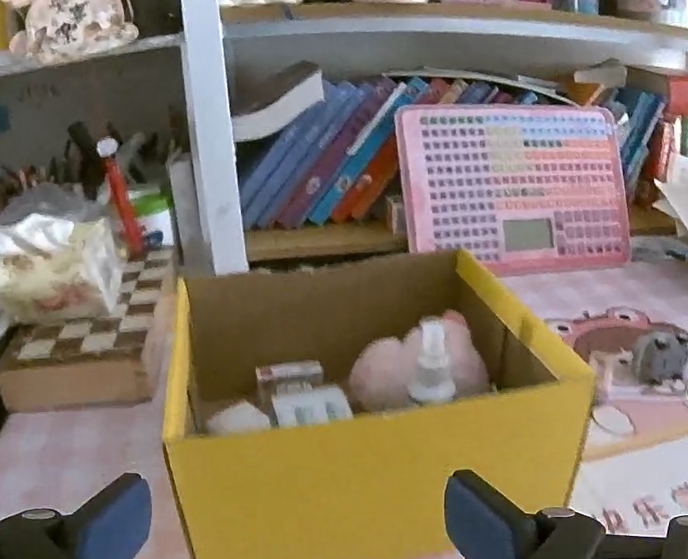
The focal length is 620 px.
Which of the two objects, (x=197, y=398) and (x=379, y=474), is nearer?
(x=379, y=474)

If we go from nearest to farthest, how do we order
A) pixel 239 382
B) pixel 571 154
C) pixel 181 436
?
pixel 181 436
pixel 239 382
pixel 571 154

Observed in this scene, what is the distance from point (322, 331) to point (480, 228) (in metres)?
0.315

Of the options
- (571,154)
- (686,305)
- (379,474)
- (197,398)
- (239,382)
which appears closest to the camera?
(379,474)

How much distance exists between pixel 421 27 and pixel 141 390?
0.581 meters

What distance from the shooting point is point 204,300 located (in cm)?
48.5

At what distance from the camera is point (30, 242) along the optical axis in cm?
54.9

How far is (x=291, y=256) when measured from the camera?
79.4 cm

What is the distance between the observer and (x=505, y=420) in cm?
32.2

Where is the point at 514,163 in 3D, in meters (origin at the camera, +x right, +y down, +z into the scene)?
(0.215, -0.148, 0.757)

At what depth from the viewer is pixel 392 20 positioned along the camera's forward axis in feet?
2.503

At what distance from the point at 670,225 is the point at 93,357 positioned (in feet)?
2.529

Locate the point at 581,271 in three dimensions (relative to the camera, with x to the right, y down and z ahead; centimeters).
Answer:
(30.7, -1.5, 76.5)

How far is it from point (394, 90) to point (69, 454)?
0.571 m

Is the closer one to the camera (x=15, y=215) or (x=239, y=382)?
(x=239, y=382)

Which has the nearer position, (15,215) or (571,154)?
(15,215)

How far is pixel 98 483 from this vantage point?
0.421 metres

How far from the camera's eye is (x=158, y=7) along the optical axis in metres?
0.664

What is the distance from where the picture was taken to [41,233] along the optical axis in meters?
0.562

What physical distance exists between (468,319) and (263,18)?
0.402 meters

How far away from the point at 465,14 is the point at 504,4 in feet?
0.182

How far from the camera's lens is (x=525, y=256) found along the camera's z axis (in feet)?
2.476

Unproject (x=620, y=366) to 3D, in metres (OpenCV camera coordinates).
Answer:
(0.268, 0.078, 0.553)
